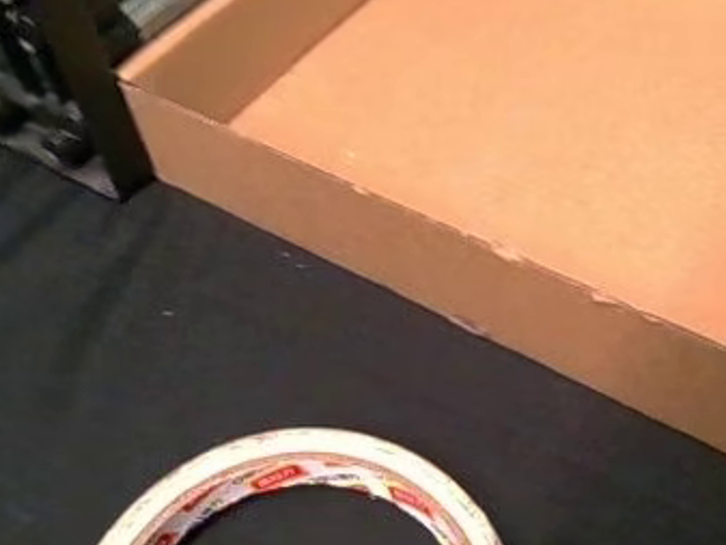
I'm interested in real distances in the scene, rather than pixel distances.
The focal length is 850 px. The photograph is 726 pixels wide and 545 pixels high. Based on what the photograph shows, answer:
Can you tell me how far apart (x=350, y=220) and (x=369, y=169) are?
49 millimetres

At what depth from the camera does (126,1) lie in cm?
25.5

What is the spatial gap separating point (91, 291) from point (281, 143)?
0.077m

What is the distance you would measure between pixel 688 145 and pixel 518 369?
104 millimetres

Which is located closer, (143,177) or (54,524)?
(54,524)

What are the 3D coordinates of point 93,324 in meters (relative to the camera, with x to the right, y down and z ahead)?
(-0.074, 0.015, 0.245)

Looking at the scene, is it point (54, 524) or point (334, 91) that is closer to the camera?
point (54, 524)

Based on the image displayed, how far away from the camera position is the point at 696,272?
23.2 centimetres

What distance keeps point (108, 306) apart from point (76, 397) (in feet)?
0.099

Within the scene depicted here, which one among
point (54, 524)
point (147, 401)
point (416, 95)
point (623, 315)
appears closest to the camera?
point (623, 315)

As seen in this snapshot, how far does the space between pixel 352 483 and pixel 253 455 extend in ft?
0.080

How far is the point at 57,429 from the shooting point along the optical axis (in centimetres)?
22.3

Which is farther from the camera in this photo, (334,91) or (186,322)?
(334,91)

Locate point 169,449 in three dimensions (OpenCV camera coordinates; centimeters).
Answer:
(-4.8, 4.4, 21.6)

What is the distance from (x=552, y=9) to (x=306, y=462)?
20.7 centimetres

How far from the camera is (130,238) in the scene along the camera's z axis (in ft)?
0.872

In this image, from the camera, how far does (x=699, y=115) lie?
0.274 metres

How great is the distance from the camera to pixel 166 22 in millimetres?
266

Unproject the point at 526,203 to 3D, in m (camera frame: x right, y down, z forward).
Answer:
(0.050, -0.021, 0.256)

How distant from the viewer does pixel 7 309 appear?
9.95 inches

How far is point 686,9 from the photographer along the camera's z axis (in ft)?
1.031

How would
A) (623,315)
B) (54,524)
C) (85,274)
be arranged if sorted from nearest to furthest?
(623,315), (54,524), (85,274)

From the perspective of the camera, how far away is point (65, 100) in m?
0.257
